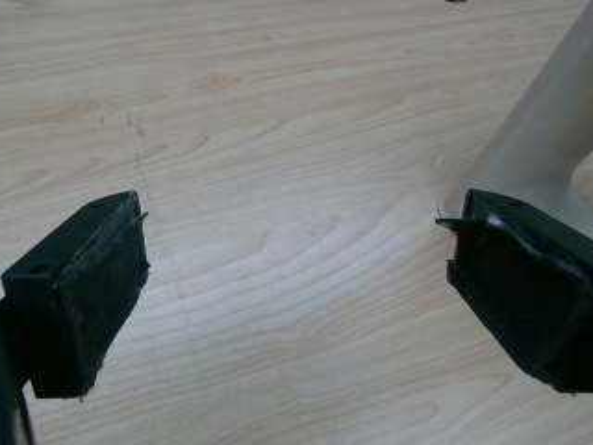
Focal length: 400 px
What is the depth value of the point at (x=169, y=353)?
218 millimetres
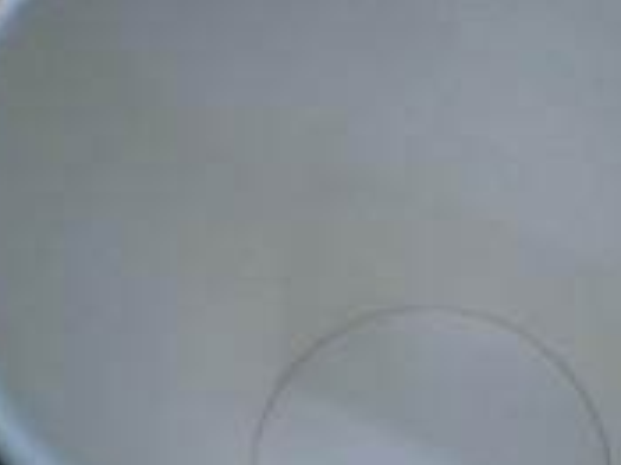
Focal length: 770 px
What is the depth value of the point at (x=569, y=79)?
89 millimetres
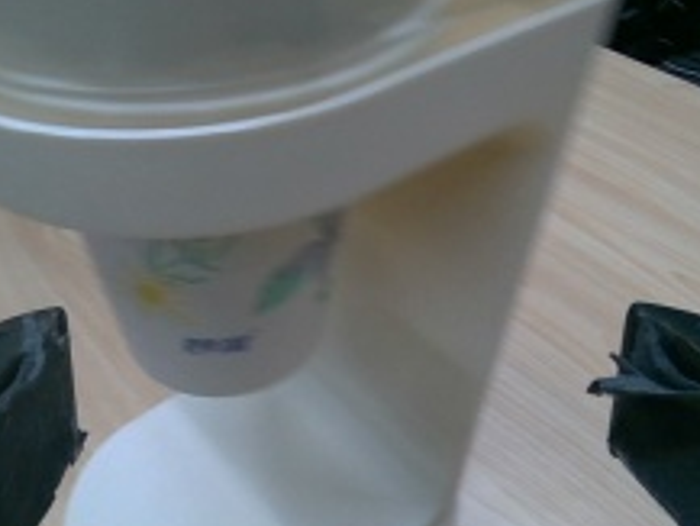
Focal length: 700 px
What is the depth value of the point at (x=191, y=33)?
88 millimetres
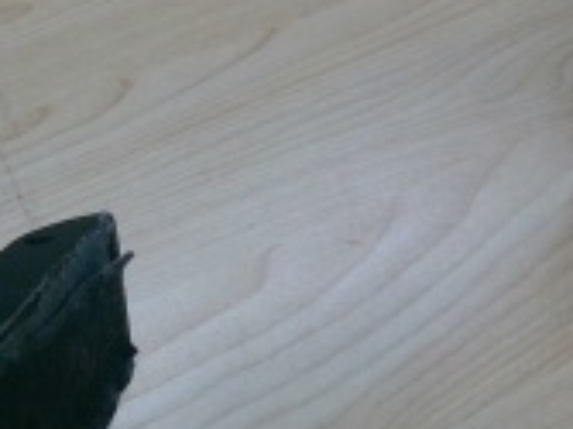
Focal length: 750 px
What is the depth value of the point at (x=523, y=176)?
284 millimetres
